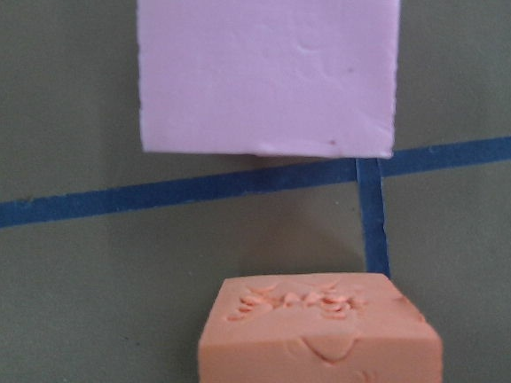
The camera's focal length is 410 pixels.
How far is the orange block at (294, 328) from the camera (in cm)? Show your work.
Actual size ~ 6.3 cm
Edges: (204, 328), (432, 328)
Size in the image = 432 - 204 = 228 px
Distance from the camera = focal length * actual size / size in the image = 410 * 6.3 / 228 = 11.3 cm
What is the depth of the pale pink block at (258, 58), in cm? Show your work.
Actual size ~ 6.2 cm
Edges: (138, 58), (397, 58)
Size in the image = 397 - 138 = 259 px
Distance from the camera = focal length * actual size / size in the image = 410 * 6.2 / 259 = 9.8 cm
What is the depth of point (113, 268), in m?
0.16
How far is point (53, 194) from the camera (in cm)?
15.7
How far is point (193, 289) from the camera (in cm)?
16.6
